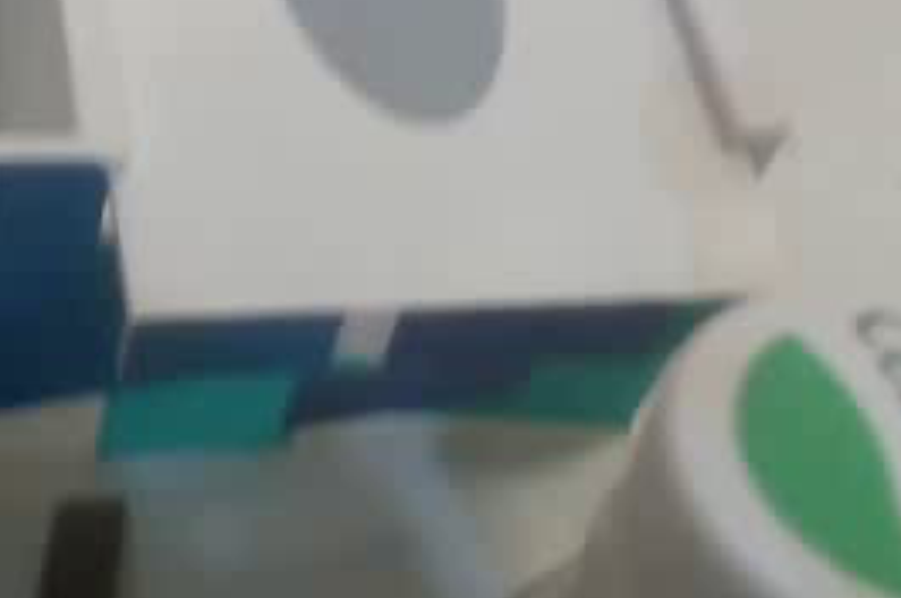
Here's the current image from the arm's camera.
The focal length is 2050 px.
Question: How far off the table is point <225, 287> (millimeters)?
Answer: 74mm

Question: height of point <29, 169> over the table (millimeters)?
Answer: 77mm

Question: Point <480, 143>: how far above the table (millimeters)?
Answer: 74mm

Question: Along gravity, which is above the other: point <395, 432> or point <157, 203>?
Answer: Point <157, 203>

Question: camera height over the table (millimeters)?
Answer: 295mm

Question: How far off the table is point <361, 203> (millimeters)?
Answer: 74mm

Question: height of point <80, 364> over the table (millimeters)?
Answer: 27mm

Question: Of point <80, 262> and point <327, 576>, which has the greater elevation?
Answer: Point <80, 262>

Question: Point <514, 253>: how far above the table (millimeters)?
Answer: 74mm

